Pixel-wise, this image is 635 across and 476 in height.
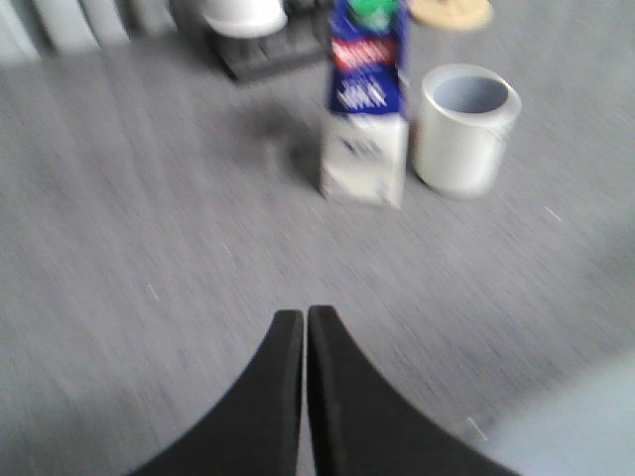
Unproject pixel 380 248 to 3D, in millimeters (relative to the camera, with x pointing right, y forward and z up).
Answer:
(59, 459, -31)

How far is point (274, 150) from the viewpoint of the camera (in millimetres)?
559

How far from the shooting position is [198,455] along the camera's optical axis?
62 millimetres

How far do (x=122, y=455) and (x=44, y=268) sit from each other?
199 millimetres

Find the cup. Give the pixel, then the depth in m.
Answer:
(464, 129), 0.438 m

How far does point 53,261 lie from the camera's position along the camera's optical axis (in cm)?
45.6

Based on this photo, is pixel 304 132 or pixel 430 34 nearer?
pixel 304 132

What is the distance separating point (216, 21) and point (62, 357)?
41.0 cm

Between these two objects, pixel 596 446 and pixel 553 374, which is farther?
pixel 553 374

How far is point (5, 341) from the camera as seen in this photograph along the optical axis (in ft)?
1.323

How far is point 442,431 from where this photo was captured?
6.7cm

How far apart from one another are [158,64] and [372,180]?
39.3cm

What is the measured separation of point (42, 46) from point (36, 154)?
24.7 cm

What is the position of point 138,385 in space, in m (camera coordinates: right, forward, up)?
(-0.137, 0.374, -0.129)

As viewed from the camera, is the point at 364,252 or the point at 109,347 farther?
the point at 364,252

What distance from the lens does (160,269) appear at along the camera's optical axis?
44.5cm

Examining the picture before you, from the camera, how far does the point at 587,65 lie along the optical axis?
622mm

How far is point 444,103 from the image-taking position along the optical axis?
49.9cm

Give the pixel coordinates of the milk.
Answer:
(366, 109)
